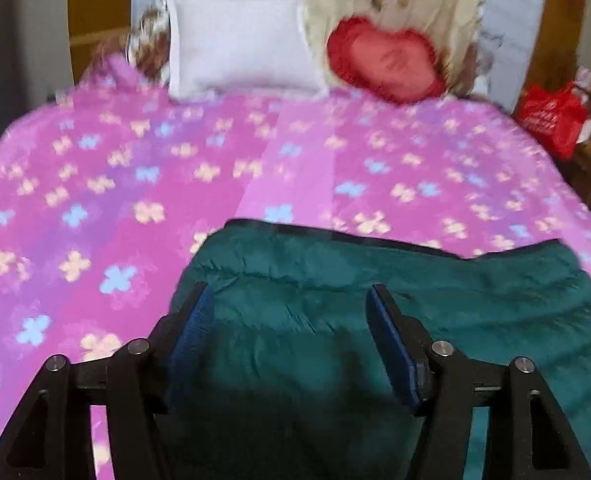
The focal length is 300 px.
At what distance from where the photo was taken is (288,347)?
15.6cm

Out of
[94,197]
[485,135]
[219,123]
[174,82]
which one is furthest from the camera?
[485,135]

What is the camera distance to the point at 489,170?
0.543 meters

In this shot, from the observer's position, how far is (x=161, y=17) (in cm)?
65.2

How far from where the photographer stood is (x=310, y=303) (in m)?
0.178

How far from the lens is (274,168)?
42.3 centimetres

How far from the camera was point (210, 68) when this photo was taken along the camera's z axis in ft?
1.963

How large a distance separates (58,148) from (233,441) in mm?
533

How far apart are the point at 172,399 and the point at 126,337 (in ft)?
0.609

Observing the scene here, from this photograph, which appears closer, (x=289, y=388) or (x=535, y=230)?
(x=289, y=388)

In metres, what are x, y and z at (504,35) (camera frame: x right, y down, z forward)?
(0.898, -0.838, 0.814)

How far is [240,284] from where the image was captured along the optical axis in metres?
0.184

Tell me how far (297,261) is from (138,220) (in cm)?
21.2

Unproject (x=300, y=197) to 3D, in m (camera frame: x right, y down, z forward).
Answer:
(0.006, -0.055, 0.382)

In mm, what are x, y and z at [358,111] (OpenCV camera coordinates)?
(151, -299, 652)

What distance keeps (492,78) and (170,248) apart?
4.622ft

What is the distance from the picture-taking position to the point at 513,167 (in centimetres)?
59.0

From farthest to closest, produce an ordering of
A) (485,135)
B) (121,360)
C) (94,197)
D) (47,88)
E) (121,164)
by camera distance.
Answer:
1. (47,88)
2. (485,135)
3. (121,164)
4. (94,197)
5. (121,360)

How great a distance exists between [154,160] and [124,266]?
205mm

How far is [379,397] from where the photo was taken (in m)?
0.132

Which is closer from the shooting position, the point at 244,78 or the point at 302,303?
the point at 302,303

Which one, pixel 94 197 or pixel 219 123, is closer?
pixel 94 197

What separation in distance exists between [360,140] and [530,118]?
44.02 inches
